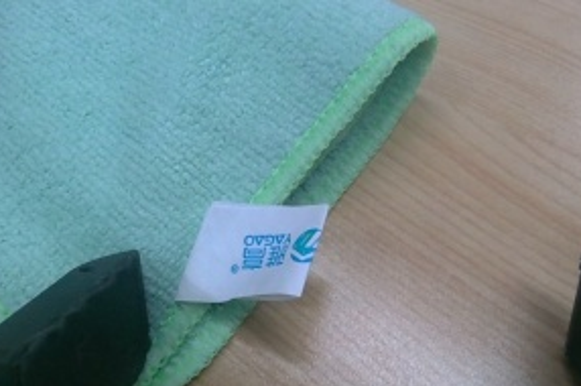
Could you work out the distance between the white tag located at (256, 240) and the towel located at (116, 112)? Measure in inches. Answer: About 1.8 in.
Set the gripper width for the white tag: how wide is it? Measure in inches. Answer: About 0.7 in.
